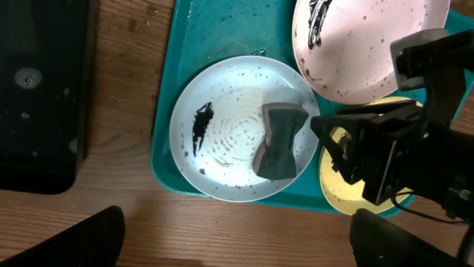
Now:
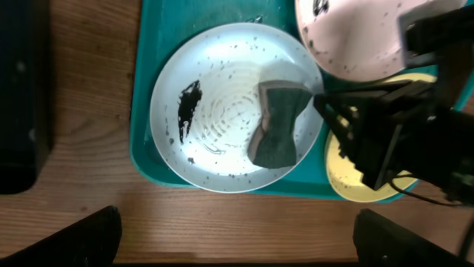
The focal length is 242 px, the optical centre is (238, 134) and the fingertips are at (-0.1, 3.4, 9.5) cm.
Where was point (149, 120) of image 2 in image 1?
[169, 135]
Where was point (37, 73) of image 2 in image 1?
[84, 95]
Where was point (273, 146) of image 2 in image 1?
[275, 159]
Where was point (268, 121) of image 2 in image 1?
[270, 138]
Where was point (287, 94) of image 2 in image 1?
[286, 114]
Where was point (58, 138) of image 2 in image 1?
[91, 149]
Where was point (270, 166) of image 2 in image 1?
[272, 178]
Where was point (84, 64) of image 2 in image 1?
[118, 87]
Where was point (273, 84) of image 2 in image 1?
[275, 106]
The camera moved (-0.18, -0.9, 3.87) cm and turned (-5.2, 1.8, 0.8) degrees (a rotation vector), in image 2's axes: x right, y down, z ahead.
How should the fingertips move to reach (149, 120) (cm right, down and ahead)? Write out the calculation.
Match in image 1: (169, 135)
Lens distortion: small
With the camera's turn undone = (169, 135) rotated by (5.2, -1.8, -0.8) degrees = (160, 114)
Parallax in x = 160 - 149 = 11 px
Pixels from centre = 160 - 238 = -78 px
Depth = (focal length * move right - pixels from centre * move ahead) / parallax = (242 * (-0.18) - (-78) * 3.87) / 11 = (-43.56 - (-301.86)) / 11 = 258.3 / 11 = 23.5 cm
Right of the camera = (x - centre x) * depth / focal length = (149 - 238) * 23.5 / 242 = -8.6 cm
Down from the camera = (y - centre y) * depth / focal length = (120 - 134) * 23.5 / 242 = -1.4 cm
Offset = (right, down, depth) - fingertips = (-8.6, -1.4, 23.5) - (-0.1, 3.4, 9.5) = (-8.5, -4.8, 14.0) cm
If I closed now, would that point be between the fingertips? no
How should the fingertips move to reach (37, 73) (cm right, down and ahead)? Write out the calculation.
Match in image 1: (84, 95)
Lens distortion: small
With the camera's turn undone = (84, 95) rotated by (5.2, -1.8, -0.8) degrees = (69, 73)
Parallax in x = 69 - 37 = 32 px
Pixels from centre = 69 - 238 = -169 px
Depth = (focal length * move right - pixels from centre * move ahead) / parallax = (242 * (-0.18) - (-169) * 3.87) / 32 = (-43.56 - (-654.03)) / 32 = 610.47 / 32 = 19.1 cm
Right of the camera ≈ -16.1 cm
Down from the camera ≈ -4.8 cm
Offset = (right, down, depth) - fingertips = (-16.1, -4.8, 19.1) - (-0.1, 3.4, 9.5) = (-16.0, -8.2, 9.6) cm
If I closed now, would that point be between the fingertips? no
